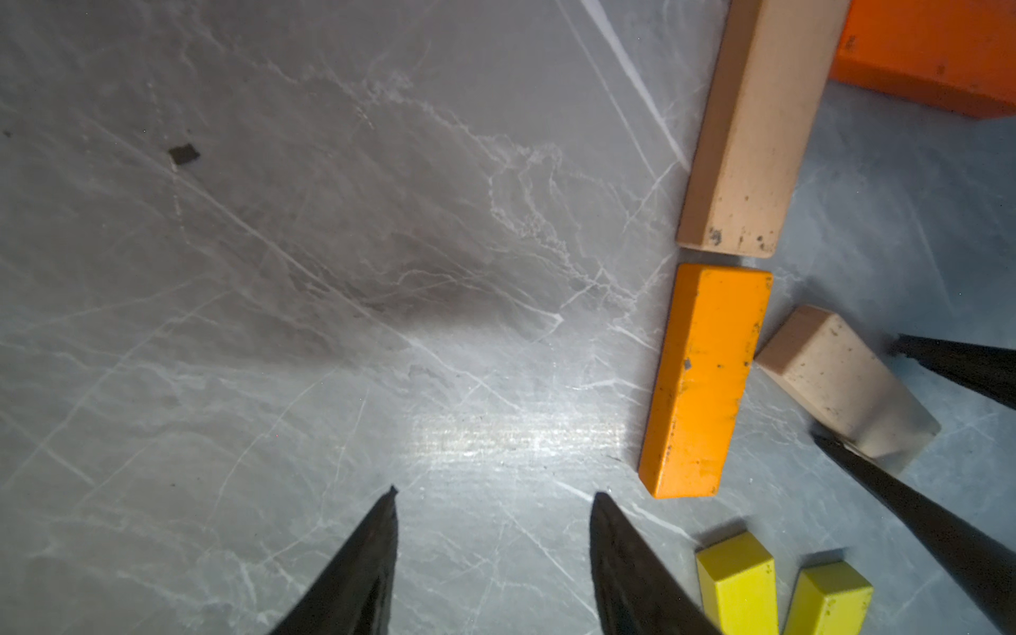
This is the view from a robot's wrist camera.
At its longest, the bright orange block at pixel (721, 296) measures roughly nine centimetres.
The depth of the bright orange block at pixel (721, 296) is twelve centimetres.
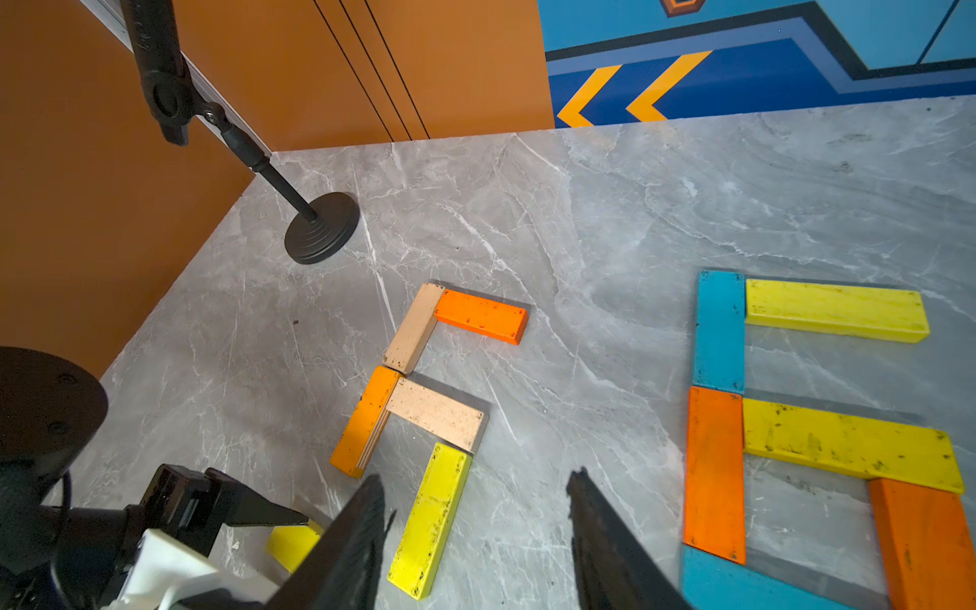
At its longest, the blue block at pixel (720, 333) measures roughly nine centimetres.
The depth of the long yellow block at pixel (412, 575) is twenty-three centimetres.
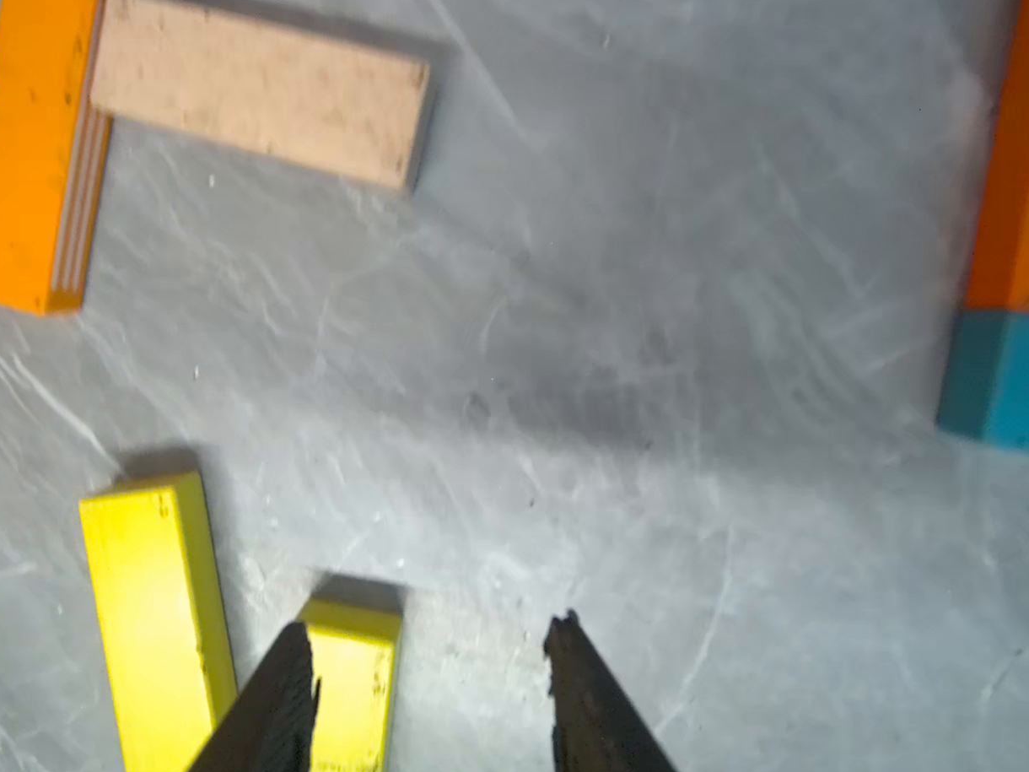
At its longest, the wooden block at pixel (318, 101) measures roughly nine centimetres.
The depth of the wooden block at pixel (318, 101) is fourteen centimetres.
